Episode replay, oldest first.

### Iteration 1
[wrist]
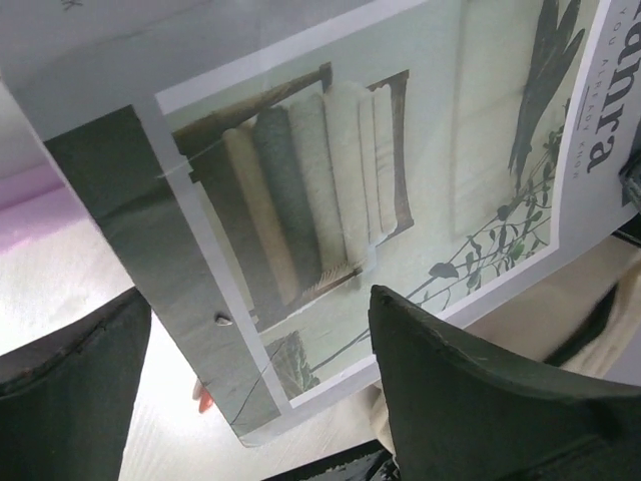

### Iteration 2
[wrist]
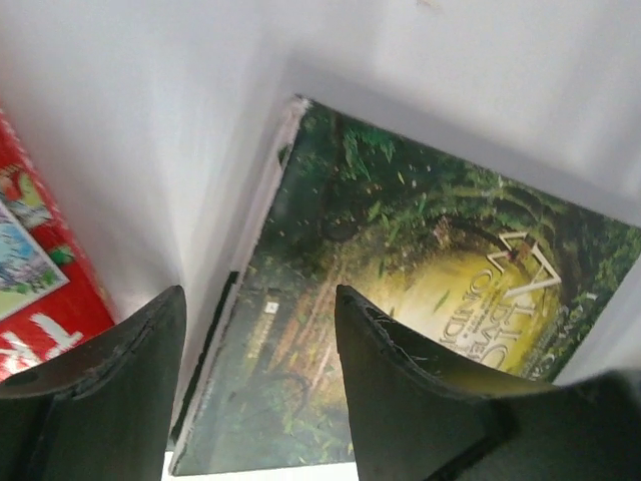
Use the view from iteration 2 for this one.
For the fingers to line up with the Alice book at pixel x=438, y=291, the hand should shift 0.075 meters to the right.
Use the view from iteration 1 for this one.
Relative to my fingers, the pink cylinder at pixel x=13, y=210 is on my left.
